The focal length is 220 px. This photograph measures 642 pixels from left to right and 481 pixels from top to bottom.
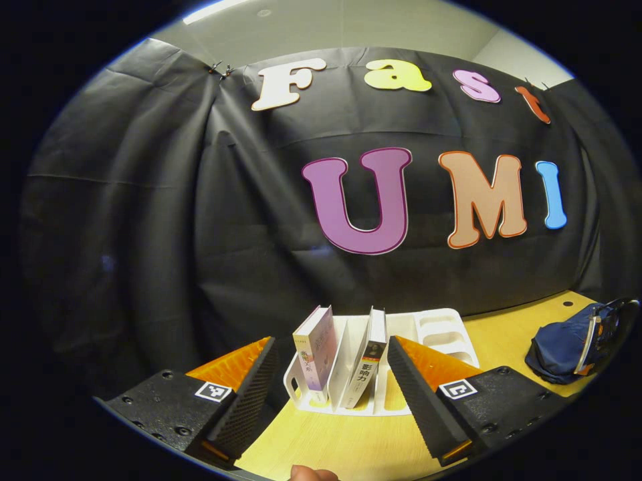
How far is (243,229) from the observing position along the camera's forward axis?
60.6 centimetres

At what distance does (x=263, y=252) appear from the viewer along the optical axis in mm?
614

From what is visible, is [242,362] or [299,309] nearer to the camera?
[242,362]

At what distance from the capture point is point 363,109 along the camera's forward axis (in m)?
0.52

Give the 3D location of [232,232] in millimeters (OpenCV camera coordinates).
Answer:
(-265, -30, 604)

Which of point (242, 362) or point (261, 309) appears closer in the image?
point (242, 362)

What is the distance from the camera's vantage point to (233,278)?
60.8 centimetres

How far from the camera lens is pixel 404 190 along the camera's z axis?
506 mm

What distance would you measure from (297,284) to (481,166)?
2.234 feet

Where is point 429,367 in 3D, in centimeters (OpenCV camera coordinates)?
(6.0, 8.0, 8.8)

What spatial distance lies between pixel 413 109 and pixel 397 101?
59 mm

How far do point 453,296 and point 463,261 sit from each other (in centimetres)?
13.5

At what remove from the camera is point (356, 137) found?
20.84 inches

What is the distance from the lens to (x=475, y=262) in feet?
1.71

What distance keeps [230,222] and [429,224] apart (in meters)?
0.56

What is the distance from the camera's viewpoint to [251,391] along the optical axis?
0.255ft

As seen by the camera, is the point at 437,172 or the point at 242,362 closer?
the point at 242,362
